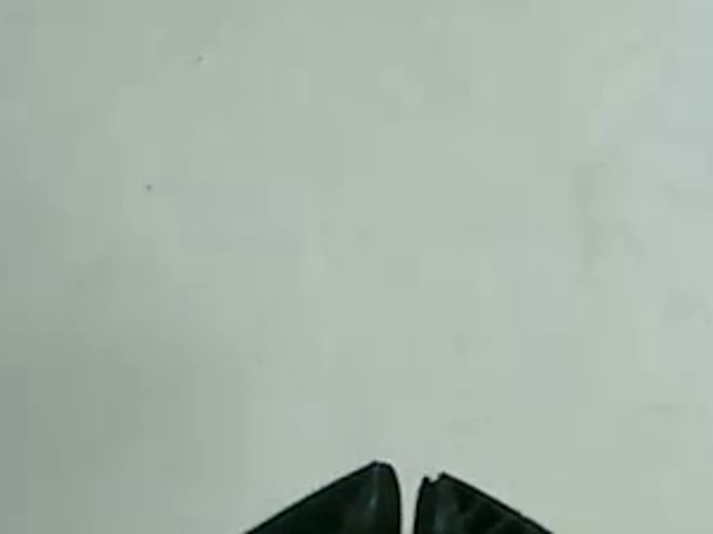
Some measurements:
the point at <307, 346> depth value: 273mm
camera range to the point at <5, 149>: 299mm
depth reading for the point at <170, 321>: 279mm
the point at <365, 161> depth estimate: 287mm
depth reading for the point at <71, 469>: 270mm
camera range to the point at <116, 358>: 277mm
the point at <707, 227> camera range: 271mm
